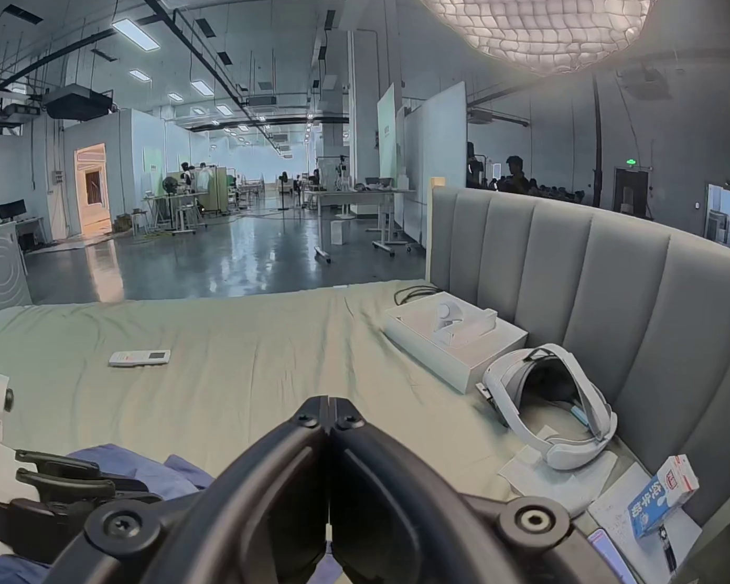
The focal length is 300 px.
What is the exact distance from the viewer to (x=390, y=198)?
3.478 metres

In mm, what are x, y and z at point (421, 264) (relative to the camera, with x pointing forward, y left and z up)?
(3170, -613, 292)

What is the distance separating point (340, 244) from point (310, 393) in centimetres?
349.8

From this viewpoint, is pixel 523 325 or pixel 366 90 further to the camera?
pixel 366 90

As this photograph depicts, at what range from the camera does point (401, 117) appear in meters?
3.598

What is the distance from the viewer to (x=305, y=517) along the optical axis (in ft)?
0.243

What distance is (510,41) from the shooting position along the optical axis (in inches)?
27.18

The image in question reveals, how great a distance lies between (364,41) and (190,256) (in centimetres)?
542.7

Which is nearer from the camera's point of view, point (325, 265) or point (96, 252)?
point (325, 265)

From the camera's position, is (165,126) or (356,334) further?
(165,126)

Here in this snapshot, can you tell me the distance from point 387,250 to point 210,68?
19.532 feet

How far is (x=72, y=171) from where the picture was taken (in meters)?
4.293

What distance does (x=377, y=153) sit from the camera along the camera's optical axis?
5.595 meters

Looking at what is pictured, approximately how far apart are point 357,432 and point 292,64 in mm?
8294

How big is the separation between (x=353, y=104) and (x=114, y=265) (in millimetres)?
5168

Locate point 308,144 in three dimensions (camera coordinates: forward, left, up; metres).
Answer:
(6.394, 1.265, 3.492)

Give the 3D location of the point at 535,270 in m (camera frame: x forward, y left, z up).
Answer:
(0.587, -0.372, 0.041)

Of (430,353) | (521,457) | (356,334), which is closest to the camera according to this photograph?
(521,457)

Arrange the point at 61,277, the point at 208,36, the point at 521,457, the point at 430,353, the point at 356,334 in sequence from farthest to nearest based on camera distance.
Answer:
the point at 208,36 > the point at 61,277 > the point at 356,334 > the point at 430,353 > the point at 521,457

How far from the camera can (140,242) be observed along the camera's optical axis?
14.054 feet

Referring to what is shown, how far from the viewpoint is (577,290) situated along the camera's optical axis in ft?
1.581

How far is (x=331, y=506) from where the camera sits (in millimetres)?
89

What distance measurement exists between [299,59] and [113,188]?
5547 mm
